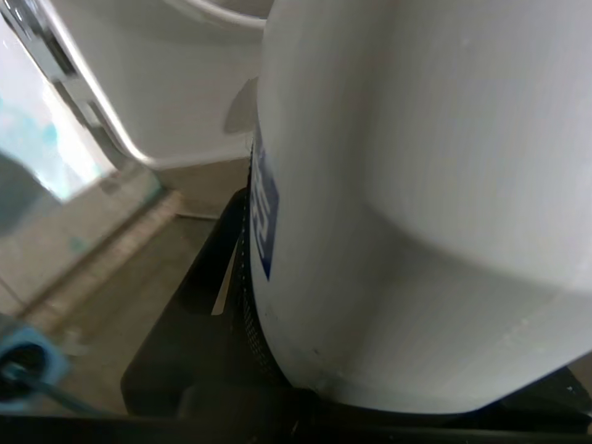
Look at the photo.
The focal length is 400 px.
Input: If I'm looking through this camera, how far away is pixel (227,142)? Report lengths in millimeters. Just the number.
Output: 298
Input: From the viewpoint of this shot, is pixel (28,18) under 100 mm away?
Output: No.
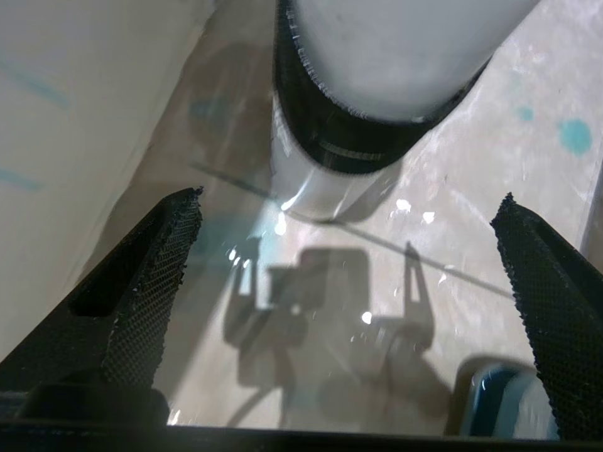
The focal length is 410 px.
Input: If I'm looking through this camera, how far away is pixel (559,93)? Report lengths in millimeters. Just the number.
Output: 305
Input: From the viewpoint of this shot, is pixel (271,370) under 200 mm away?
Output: No.
